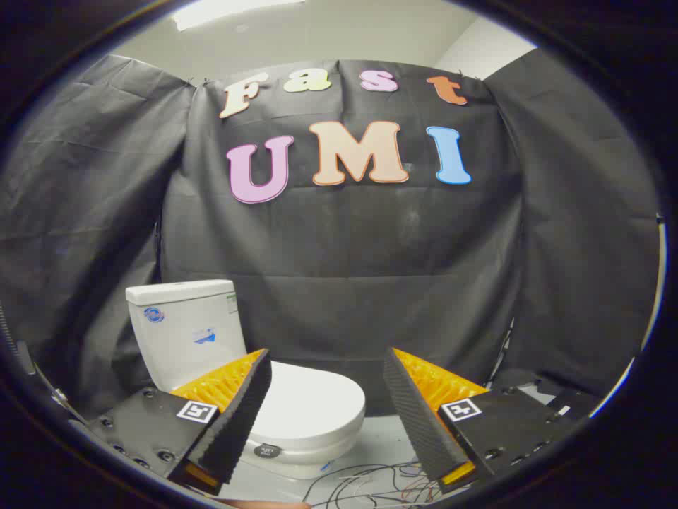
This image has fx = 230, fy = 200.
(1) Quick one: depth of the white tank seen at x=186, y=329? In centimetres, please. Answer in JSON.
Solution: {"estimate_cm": 49.0}
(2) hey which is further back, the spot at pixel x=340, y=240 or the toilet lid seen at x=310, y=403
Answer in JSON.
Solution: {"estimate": "spot at pixel x=340, y=240"}
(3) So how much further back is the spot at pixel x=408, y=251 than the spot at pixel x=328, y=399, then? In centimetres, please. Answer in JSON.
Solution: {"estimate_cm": 38.3}
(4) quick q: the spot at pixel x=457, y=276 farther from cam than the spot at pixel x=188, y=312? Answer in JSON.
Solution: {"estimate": true}
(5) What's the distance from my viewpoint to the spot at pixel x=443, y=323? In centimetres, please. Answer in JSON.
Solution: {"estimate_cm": 76.8}
